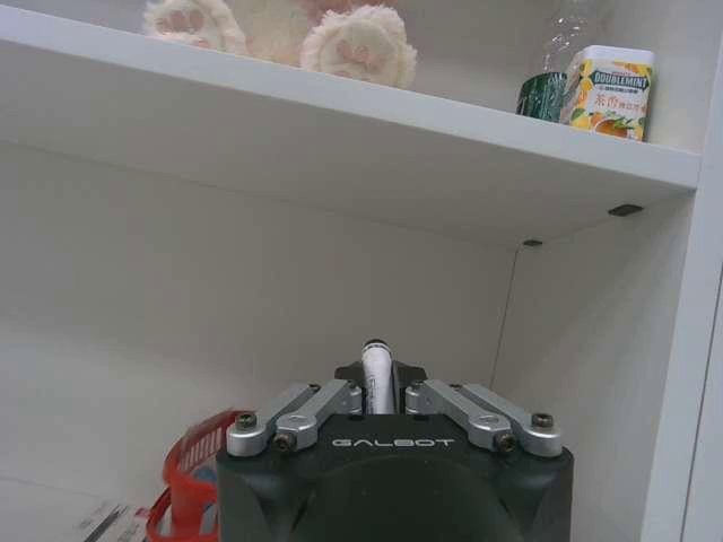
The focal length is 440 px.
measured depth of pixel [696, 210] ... 22 cm
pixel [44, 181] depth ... 45 cm
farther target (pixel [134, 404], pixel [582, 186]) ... pixel [134, 404]
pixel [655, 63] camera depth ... 27 cm
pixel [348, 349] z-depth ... 45 cm
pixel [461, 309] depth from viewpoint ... 45 cm
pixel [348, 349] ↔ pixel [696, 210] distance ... 31 cm
